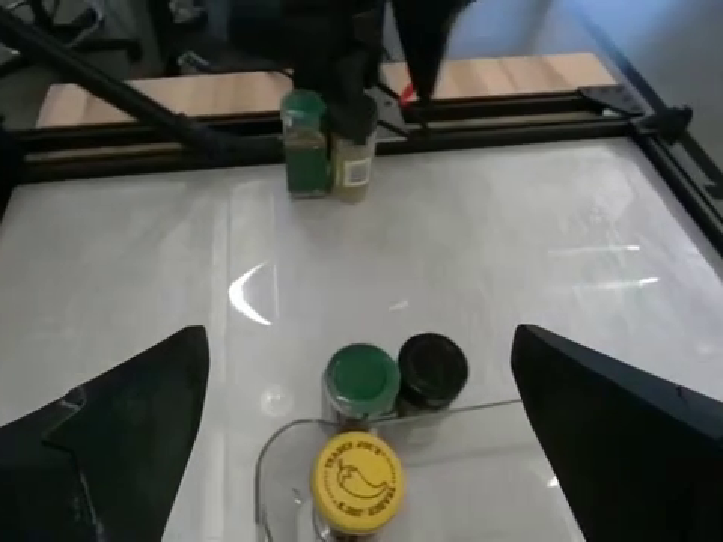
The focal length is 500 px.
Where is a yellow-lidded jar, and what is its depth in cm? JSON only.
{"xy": [356, 481], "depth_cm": 25.1}
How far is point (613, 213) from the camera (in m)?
0.521
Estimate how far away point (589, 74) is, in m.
0.673
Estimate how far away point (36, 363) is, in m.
0.413
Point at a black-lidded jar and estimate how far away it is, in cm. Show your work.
Position in the image: (433, 366)
Edge pixels: (433, 333), (433, 410)
Apparent span = 410 - 333 = 77 px
Physical span ≈ 4.7 cm
Distance from the camera = focal length · physical span / apparent span = 500 · 4.7 / 77 = 30.5 cm
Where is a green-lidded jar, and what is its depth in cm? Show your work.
Position in the image: (360, 381)
Edge pixels: (323, 383), (399, 383)
Apparent span = 399 - 323 = 76 px
Physical span ≈ 4.5 cm
Distance from the camera = focal length · physical span / apparent span = 500 · 4.5 / 76 = 29.6 cm
